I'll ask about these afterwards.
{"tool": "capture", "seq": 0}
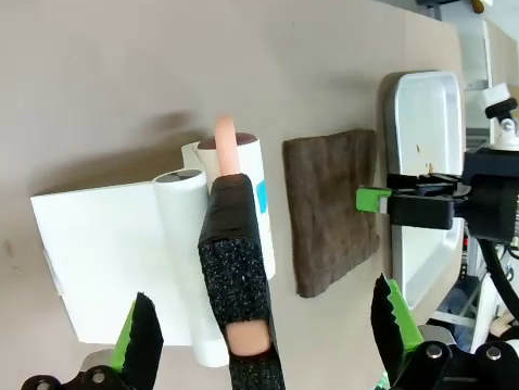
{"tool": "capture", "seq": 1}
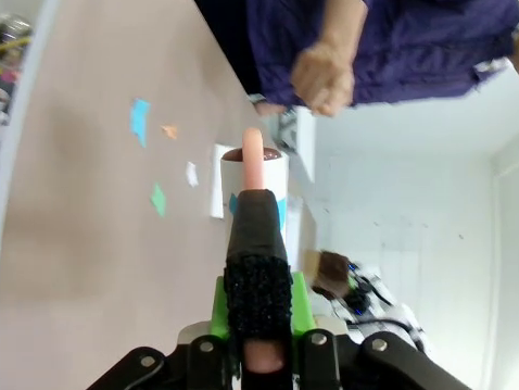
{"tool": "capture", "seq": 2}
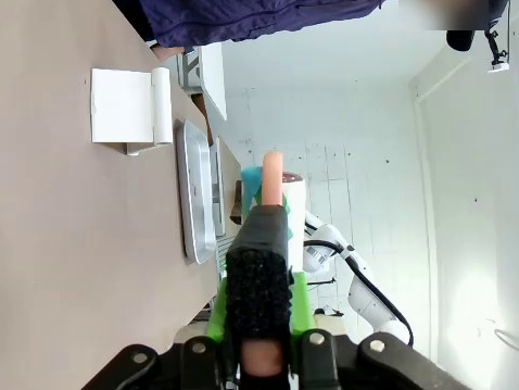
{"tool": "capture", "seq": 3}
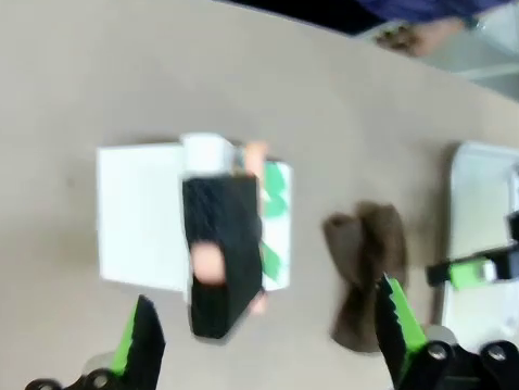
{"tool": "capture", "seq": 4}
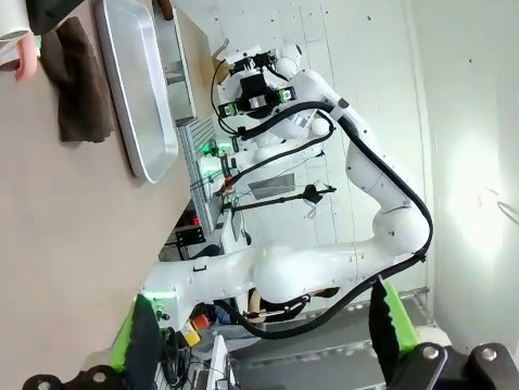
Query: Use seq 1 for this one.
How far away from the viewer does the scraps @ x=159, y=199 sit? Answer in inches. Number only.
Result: 15.5
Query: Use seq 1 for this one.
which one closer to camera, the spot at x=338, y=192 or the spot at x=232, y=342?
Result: spot at x=232, y=342
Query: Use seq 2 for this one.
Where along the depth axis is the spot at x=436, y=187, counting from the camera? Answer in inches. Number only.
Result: 129.6
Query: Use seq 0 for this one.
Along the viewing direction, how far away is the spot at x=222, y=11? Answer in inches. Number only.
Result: 11.7
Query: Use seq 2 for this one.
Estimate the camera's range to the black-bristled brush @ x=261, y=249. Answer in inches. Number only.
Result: 4.5
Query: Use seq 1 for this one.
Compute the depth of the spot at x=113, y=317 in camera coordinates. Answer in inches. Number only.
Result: 12.3
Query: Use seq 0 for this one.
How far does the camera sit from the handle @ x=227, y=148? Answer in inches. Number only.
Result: 8.9
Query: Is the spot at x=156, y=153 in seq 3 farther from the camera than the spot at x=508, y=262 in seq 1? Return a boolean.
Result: false
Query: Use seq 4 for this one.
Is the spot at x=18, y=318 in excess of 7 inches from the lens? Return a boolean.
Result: true
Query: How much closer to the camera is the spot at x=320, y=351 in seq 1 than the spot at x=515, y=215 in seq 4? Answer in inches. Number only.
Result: 78.3
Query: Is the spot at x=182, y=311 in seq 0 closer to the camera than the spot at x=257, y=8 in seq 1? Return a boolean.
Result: true
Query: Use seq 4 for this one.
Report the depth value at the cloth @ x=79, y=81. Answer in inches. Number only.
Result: 17.4
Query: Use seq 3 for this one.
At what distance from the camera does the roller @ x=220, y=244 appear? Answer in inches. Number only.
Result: 7.0
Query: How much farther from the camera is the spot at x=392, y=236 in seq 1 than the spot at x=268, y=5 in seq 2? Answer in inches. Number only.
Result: 113.7
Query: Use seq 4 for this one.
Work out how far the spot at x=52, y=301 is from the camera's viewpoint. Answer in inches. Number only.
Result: 14.0
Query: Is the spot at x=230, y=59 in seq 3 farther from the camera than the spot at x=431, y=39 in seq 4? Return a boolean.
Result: false
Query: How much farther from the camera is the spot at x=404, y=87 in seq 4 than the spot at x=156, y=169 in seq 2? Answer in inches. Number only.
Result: 98.2
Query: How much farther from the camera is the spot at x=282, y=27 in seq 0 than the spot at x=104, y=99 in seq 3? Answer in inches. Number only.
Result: 2.4
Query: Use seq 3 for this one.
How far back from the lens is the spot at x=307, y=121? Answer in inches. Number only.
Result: 15.5
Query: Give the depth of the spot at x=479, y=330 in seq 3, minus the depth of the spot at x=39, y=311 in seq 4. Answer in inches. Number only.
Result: 11.2
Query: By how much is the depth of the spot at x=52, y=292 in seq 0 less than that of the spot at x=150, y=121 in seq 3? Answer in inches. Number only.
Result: 3.5
